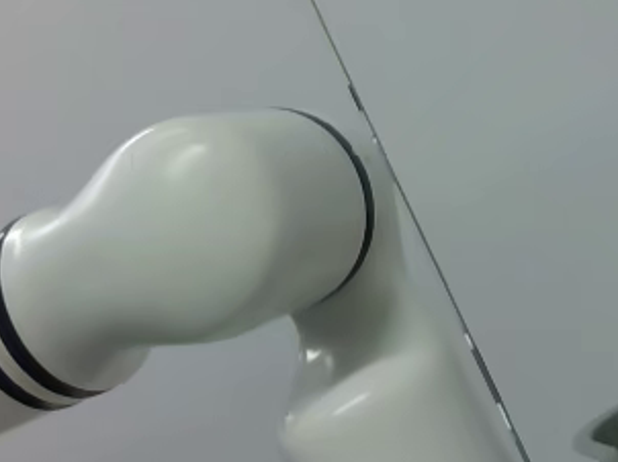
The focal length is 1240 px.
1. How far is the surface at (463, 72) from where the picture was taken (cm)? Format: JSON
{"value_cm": 93.7}
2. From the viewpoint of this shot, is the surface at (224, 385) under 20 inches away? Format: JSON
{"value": false}
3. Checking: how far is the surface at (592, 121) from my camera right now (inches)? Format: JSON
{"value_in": 36.6}
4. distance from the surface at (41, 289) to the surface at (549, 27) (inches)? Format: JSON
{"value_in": 23.9}
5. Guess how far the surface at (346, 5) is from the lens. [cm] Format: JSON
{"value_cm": 94.2}
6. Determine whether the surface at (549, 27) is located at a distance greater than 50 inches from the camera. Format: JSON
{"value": false}
